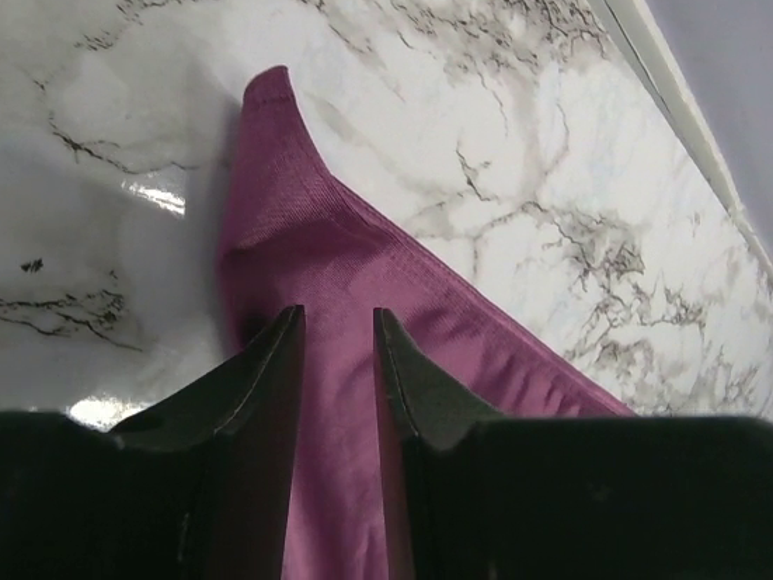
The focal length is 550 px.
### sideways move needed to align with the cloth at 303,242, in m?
0.010 meters to the left

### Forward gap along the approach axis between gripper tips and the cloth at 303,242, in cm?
2.2 centimeters

